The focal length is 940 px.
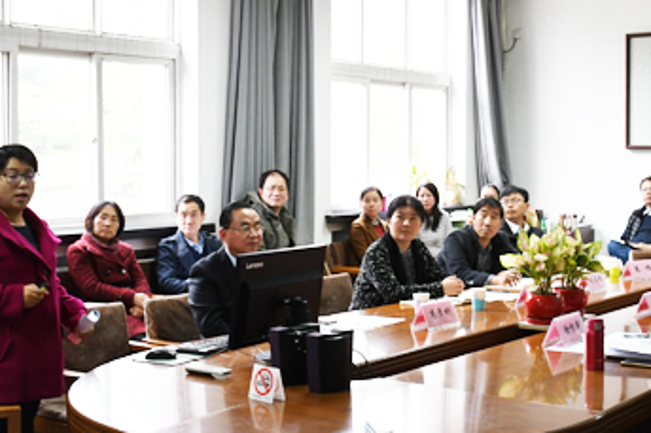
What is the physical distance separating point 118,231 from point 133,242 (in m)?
0.41

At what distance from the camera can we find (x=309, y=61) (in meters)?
7.13

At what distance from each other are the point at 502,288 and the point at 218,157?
266 cm

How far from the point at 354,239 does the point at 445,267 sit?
1865 mm

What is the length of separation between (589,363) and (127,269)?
10.9 ft

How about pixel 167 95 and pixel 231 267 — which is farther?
pixel 167 95

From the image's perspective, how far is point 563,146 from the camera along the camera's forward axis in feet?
29.9

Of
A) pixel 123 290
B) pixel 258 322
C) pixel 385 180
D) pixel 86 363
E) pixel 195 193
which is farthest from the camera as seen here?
pixel 385 180

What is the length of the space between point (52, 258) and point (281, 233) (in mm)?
2943

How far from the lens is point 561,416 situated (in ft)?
8.25

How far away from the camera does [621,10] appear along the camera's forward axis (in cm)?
862

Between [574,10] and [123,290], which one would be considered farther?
[574,10]

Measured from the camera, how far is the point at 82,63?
6.21m

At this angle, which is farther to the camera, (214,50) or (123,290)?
(214,50)

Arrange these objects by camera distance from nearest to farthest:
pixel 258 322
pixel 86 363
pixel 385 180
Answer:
1. pixel 258 322
2. pixel 86 363
3. pixel 385 180

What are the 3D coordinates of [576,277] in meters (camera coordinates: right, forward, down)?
(1.07, 3.94, 0.26)

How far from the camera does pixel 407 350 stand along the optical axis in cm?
337

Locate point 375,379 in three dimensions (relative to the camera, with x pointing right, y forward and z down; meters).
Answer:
(0.16, 2.98, 0.51)

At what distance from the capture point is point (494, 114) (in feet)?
29.8

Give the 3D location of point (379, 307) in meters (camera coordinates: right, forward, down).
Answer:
(0.26, 4.44, 0.43)

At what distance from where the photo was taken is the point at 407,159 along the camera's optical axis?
8.78m

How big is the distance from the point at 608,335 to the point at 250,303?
4.67ft

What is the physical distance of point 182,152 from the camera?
6715mm
